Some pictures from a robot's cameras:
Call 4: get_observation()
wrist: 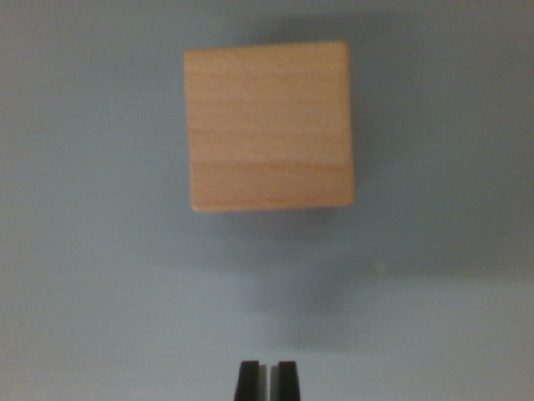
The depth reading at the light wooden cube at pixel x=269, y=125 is 5.3 inches.
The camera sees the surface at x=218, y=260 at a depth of 7.0 inches.
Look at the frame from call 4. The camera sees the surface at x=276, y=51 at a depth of 5.3 inches.
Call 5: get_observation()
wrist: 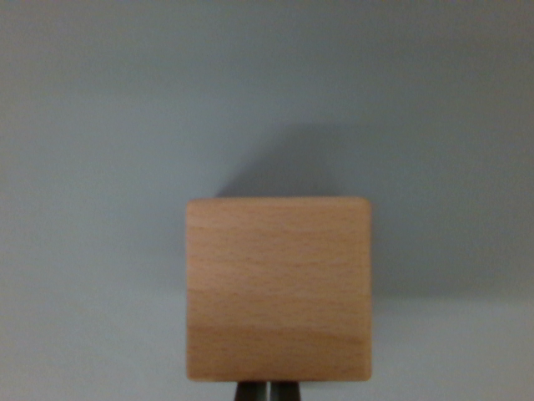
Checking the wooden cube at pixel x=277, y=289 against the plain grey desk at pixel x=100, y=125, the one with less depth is the wooden cube.
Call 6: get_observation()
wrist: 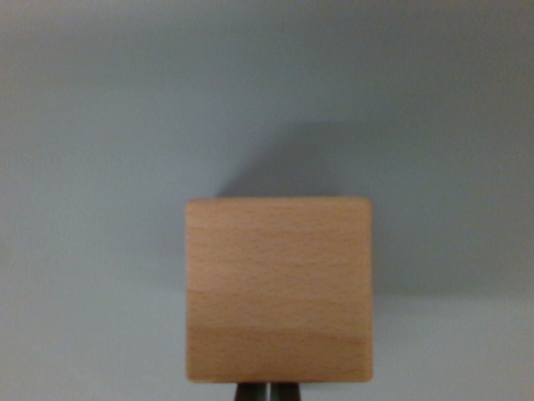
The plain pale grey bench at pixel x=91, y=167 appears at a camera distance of 6.2 inches.
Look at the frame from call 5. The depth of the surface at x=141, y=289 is 6.3 inches.
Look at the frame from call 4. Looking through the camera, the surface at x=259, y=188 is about 5.3 inches away.
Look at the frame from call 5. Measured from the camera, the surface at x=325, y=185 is 6.2 inches away.
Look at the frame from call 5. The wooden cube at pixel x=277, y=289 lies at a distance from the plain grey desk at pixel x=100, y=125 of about 3.2 inches.
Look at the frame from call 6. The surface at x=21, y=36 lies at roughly 6.1 inches from the camera.
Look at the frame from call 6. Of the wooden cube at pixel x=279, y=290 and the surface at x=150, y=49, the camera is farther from the surface at x=150, y=49.
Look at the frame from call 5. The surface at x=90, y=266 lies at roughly 6.3 inches from the camera.
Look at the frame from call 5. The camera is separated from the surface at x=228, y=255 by 4.6 inches.
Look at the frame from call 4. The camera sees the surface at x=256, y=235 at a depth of 7.0 inches.
